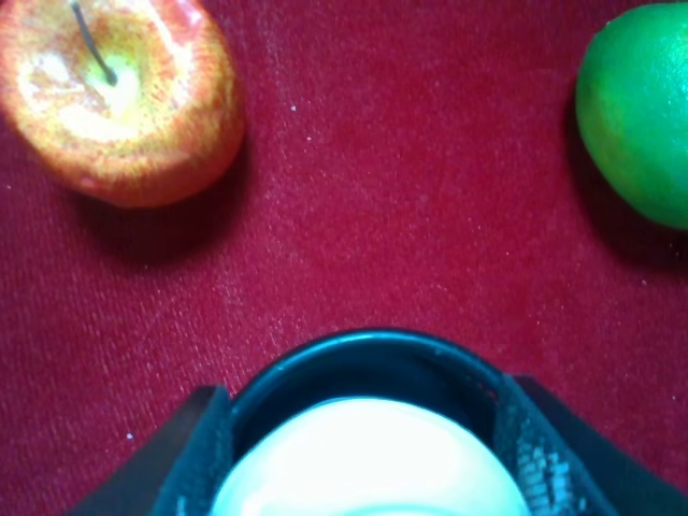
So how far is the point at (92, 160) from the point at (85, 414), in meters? 0.106
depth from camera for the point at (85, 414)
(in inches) 9.7
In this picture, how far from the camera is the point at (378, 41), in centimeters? 26.1
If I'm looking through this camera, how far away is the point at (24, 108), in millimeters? 185
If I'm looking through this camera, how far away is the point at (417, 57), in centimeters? 26.2
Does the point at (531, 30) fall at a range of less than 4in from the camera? No
